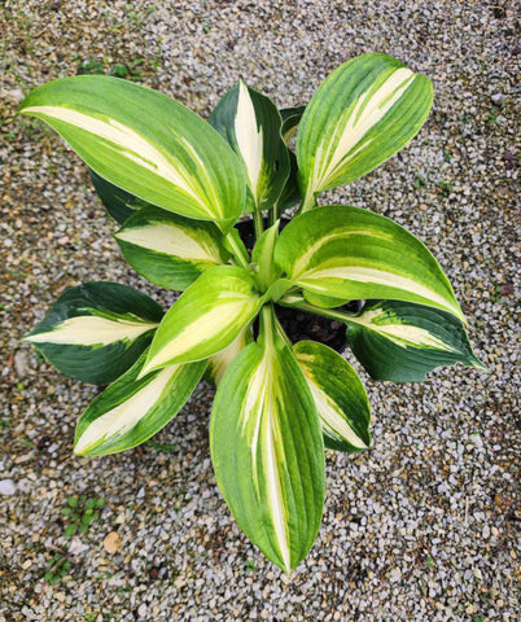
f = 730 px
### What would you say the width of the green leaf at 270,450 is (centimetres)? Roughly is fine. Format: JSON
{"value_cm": 9}

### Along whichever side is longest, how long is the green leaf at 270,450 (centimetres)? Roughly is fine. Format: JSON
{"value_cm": 21}

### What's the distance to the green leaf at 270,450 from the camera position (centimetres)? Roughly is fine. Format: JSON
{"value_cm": 58}

